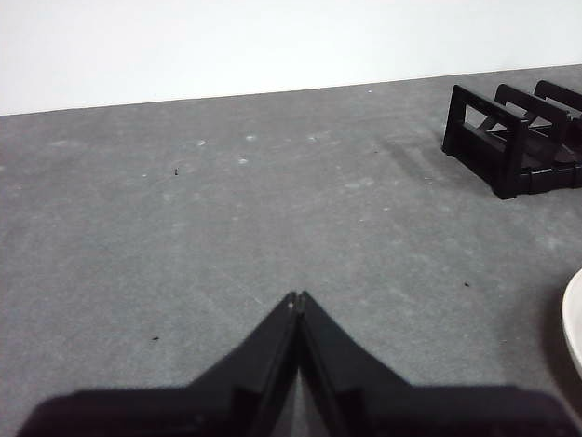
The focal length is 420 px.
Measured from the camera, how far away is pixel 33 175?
496 millimetres

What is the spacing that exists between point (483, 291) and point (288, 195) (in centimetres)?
20.6

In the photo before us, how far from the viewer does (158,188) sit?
1.492 ft

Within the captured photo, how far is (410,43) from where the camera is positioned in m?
0.73

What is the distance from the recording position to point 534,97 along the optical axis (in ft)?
1.39

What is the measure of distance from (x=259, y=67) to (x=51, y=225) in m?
0.44

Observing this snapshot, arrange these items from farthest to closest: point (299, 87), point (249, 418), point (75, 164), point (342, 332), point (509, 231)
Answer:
point (299, 87)
point (75, 164)
point (509, 231)
point (342, 332)
point (249, 418)

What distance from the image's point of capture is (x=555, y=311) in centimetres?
28.1

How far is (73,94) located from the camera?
2.266ft

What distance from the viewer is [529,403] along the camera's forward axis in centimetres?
5.3

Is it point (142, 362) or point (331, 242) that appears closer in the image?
point (142, 362)

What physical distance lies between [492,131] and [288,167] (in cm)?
22.5

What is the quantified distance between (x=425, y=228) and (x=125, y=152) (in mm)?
382

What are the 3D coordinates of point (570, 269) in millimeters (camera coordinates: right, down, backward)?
(209, 38, -314)

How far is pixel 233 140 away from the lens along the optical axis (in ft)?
1.85

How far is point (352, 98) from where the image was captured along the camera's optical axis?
0.69 metres

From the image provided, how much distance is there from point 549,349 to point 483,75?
641mm

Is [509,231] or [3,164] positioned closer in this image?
[509,231]

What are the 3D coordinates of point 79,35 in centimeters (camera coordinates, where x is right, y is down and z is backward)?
(-31.9, -27.6, -64.8)

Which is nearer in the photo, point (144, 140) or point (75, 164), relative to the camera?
point (75, 164)

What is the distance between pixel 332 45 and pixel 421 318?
22.13 inches

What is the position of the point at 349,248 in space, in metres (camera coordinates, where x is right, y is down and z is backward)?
(0.049, 0.025, -0.350)

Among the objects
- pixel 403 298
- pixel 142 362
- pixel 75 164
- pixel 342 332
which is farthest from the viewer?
pixel 75 164
